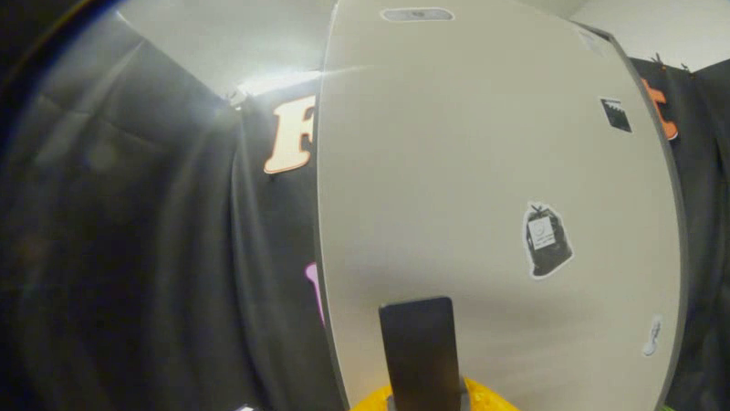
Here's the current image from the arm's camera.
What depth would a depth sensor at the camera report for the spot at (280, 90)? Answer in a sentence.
Its depth is about 100.7 centimeters.
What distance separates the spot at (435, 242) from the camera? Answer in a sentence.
It's roughly 14.6 centimeters from the lens.
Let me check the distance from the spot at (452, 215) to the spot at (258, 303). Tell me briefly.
Approximately 59.0 centimeters.
